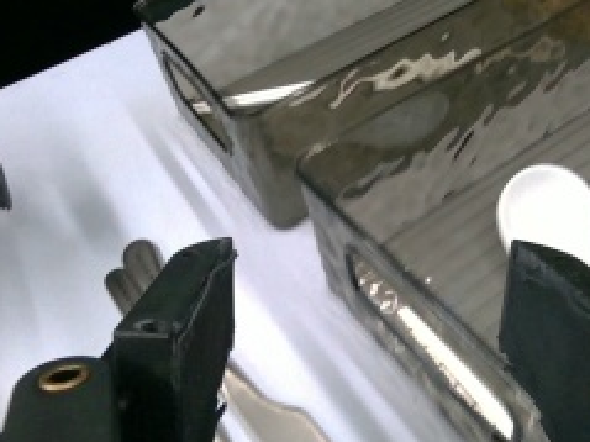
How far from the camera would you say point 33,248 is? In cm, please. 32.2 cm
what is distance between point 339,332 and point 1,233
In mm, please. 228 mm
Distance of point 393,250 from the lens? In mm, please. 264 mm
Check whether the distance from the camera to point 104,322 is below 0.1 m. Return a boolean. false
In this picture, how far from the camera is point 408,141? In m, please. 0.237 m
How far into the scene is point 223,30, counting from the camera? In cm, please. 37.4 cm
